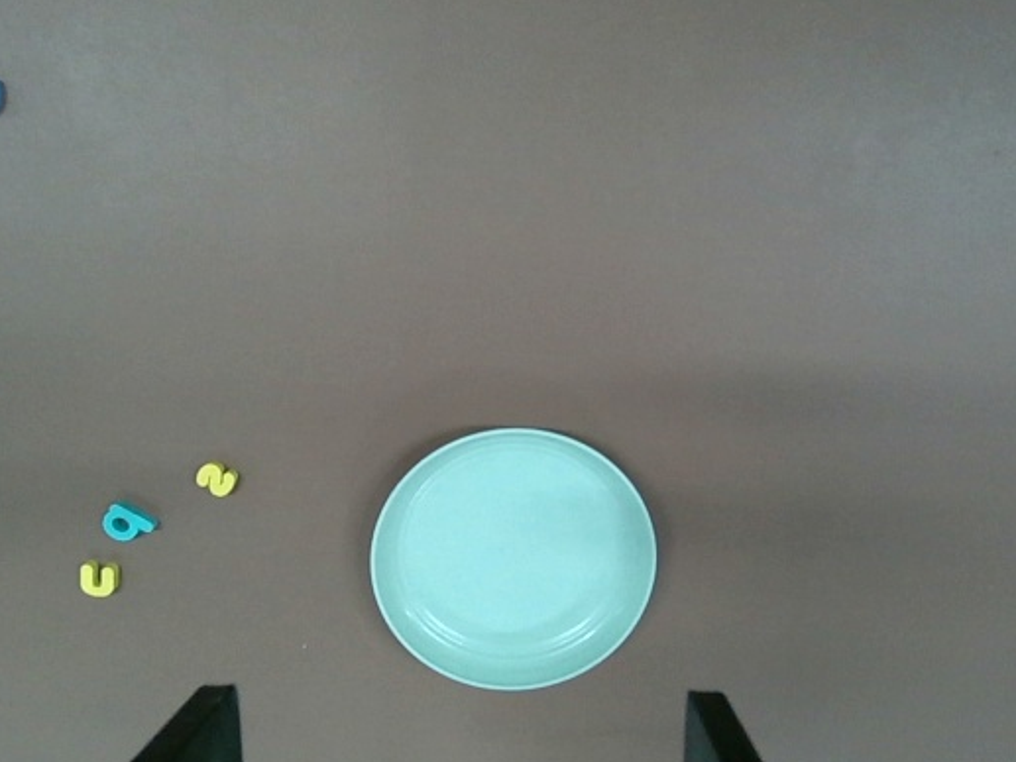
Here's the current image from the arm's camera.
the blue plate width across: 196 millimetres
